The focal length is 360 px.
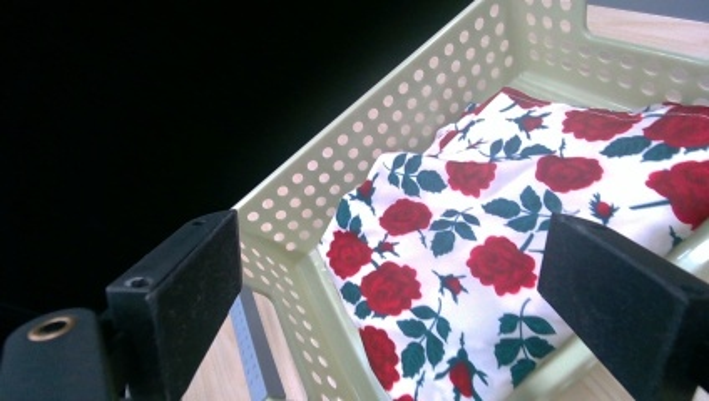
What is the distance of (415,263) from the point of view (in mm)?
229

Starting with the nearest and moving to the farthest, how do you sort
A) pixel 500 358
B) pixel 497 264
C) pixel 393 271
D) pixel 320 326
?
1. pixel 500 358
2. pixel 497 264
3. pixel 393 271
4. pixel 320 326

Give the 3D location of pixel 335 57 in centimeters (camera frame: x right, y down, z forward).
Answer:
(-2.2, -16.8, 42.7)

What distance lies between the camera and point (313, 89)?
0.437 meters

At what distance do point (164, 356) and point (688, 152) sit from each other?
246mm

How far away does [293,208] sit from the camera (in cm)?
29.1

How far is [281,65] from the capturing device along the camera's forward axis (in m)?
0.417

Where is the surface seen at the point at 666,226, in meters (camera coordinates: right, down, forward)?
(0.154, 0.013, 0.177)

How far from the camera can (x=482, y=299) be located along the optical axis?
19.9 cm

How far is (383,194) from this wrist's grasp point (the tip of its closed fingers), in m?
0.147

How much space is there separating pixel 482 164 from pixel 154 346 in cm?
22.3

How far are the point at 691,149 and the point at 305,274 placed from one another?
0.866 ft

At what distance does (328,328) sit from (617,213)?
197 millimetres

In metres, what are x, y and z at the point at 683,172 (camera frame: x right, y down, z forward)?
(0.167, -0.014, 0.183)

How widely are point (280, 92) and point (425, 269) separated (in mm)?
296

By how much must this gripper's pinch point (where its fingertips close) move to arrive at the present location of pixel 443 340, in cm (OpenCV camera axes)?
(4.1, 7.1, 8.8)

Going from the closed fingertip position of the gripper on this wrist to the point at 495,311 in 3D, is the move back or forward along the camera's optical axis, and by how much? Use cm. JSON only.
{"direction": "forward", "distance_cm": 8.1}

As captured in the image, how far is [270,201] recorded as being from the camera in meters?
0.279

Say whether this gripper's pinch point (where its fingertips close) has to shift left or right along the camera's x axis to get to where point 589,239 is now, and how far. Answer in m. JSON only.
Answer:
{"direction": "right", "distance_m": 0.034}

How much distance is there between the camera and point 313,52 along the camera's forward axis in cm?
41.9

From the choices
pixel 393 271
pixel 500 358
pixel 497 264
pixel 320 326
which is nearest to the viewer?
pixel 500 358

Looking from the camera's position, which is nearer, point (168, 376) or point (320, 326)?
point (168, 376)

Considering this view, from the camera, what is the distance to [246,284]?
0.234m

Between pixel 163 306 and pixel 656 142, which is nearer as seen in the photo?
pixel 163 306

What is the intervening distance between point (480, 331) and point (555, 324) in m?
0.037

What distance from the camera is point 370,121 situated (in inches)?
10.99

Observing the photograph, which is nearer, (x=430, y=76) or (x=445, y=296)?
(x=445, y=296)
